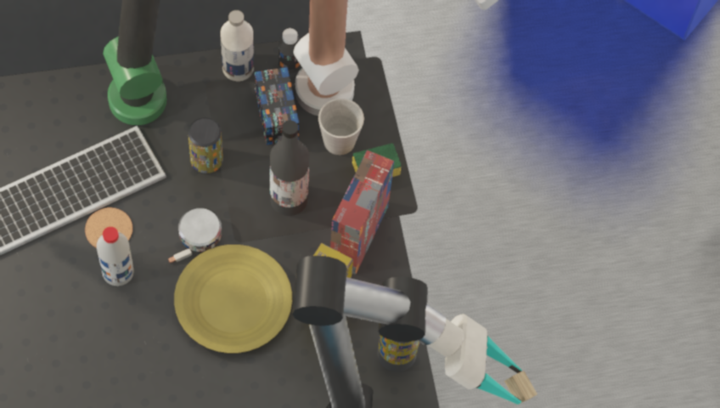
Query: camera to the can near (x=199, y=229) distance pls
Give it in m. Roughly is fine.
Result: As far as I can tell, the can near (x=199, y=229) is 3.3 m from the camera.
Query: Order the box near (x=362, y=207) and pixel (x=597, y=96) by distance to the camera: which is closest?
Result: Comparing the box near (x=362, y=207) with pixel (x=597, y=96), the nearer to the camera is the box near (x=362, y=207).
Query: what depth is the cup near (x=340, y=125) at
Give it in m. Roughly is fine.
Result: The cup near (x=340, y=125) appears at a camera distance of 3.5 m.
